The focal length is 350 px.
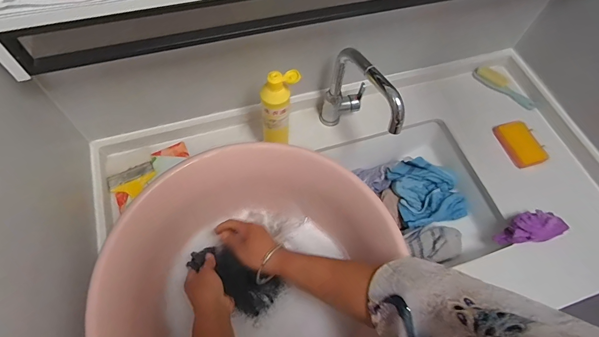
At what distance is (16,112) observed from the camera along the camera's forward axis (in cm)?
47.3

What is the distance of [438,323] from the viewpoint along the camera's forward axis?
0.358 meters

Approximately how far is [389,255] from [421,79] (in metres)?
0.582

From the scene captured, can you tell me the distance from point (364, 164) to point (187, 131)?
0.455 metres

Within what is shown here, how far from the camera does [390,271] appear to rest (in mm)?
414

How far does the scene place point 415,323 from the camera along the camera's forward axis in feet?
1.212

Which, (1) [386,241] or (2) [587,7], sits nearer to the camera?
(1) [386,241]

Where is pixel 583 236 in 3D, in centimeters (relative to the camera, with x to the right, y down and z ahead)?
(66.4, 16.0, 81.9)

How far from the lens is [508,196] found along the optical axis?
943mm

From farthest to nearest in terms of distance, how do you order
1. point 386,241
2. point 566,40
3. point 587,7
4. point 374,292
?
point 566,40
point 587,7
point 386,241
point 374,292

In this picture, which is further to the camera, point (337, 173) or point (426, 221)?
point (426, 221)

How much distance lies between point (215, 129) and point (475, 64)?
663 millimetres

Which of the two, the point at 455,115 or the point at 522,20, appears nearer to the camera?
the point at 522,20

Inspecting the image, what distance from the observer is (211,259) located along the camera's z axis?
0.576 metres

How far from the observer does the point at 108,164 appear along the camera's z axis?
725mm

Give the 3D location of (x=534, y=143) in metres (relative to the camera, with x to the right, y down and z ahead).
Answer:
(0.531, -0.057, 0.792)

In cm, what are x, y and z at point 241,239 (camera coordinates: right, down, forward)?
(-9.1, 11.1, 54.5)

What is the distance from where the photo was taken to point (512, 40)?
2.740 ft

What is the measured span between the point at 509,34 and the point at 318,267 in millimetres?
738

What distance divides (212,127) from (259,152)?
0.266 meters

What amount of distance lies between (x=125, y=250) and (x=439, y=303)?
16.72 inches

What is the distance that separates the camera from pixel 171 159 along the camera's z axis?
72.5 cm

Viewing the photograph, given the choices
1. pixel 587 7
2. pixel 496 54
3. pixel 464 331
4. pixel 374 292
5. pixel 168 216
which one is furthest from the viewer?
pixel 496 54
